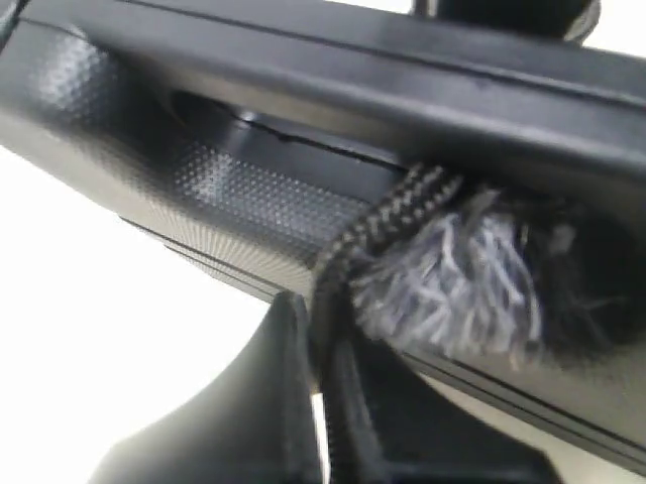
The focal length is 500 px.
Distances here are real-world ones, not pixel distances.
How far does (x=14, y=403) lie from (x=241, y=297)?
0.169 m

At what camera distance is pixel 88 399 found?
0.326m

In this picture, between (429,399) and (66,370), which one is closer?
(429,399)

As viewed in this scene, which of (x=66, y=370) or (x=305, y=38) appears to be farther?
(x=66, y=370)

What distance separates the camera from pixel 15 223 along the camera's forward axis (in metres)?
0.421

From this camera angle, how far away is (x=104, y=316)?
35.5cm

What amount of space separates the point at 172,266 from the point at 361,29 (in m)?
0.302

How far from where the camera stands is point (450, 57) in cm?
8.4

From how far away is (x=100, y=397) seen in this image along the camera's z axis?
0.324 m

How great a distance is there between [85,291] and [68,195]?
3.87 inches

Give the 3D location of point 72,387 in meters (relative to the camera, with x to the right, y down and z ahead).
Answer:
(-0.165, 0.112, 0.333)

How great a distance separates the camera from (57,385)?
1.105 feet

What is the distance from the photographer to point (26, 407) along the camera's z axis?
0.334 meters

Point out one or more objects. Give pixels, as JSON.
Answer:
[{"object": "thin black braided cord", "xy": [389, 223]}, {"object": "frayed grey tuft", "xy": [454, 287]}]

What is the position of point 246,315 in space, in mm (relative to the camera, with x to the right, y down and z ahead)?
(-49, 63, 326)

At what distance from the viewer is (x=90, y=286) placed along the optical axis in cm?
37.0

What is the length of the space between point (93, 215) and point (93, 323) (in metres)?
0.093

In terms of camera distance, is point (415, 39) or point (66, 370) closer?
point (415, 39)
